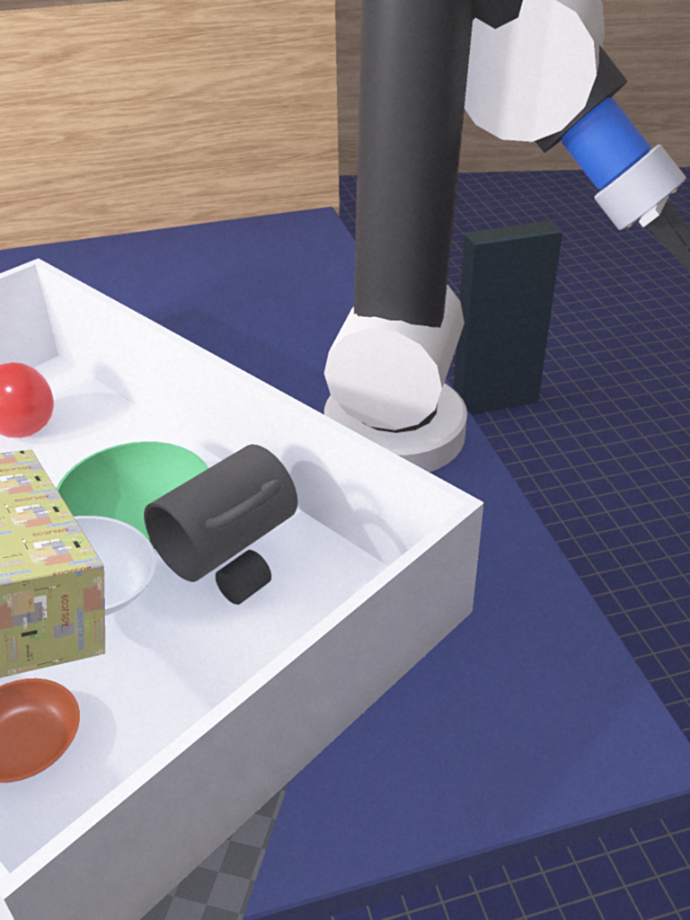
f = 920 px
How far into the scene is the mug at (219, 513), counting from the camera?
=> By my estimate, the mug at (219, 513) is 28.4 inches from the camera.
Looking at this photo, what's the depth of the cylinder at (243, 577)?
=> The distance from the camera to the cylinder at (243, 577) is 29.4 inches.
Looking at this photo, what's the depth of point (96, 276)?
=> Seen from the camera, point (96, 276) lies at a depth of 48.3 inches.
